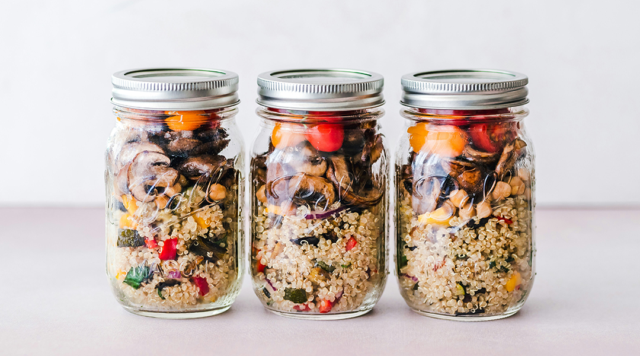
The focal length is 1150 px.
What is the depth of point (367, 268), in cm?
67.3
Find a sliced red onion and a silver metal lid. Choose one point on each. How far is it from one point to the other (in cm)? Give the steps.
Sliced red onion: at (325, 213), depth ≈ 65.6 cm
Silver metal lid: at (320, 89), depth ≈ 64.4 cm
Offset in the image plane ≈ 7.0 cm
Depth offset = 65.6 − 64.4 = 1.2 cm
Straight-line distance = √(offset in the image plane² + depth offset²) = √(7.0² + 1.2²) = 7.1 cm
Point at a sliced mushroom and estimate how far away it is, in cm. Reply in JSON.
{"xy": [346, 184], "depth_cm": 65.5}
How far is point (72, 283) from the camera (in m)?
0.758
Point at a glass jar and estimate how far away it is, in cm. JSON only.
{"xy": [174, 193], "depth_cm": 65.8}
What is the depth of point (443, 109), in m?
0.652
